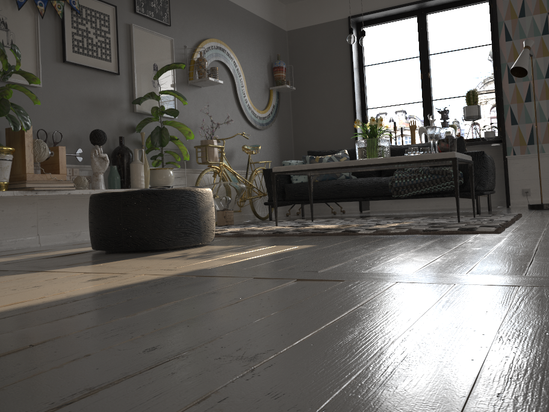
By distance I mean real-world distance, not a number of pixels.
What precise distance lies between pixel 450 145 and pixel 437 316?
3295mm

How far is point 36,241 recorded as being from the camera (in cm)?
382

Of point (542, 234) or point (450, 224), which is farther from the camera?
point (450, 224)

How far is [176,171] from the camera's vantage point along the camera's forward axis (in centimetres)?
522

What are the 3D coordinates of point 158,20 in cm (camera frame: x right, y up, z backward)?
(-112, 178, -504)

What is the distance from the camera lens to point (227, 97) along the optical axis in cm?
609

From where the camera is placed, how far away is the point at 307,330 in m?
1.04

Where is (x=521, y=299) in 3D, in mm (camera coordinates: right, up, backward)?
(555, -209, -1211)

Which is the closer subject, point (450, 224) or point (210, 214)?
point (210, 214)

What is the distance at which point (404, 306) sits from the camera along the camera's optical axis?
1.21m

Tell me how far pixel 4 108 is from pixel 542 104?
5.47 meters

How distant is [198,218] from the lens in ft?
9.82

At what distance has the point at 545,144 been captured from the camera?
19.7ft

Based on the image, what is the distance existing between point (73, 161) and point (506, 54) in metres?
4.93

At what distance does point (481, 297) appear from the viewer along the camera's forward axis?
4.15ft

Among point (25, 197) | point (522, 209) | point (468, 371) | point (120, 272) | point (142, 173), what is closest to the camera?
point (468, 371)

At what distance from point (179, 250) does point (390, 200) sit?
4756 mm

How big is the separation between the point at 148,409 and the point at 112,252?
2432 mm

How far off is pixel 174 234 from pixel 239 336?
192 cm

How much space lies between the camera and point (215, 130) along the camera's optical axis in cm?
556

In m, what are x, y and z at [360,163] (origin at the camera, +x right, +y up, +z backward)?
(0.64, 0.32, -3.97)

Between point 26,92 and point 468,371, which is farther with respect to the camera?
point 26,92

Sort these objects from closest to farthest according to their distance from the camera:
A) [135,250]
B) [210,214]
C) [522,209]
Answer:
1. [135,250]
2. [210,214]
3. [522,209]
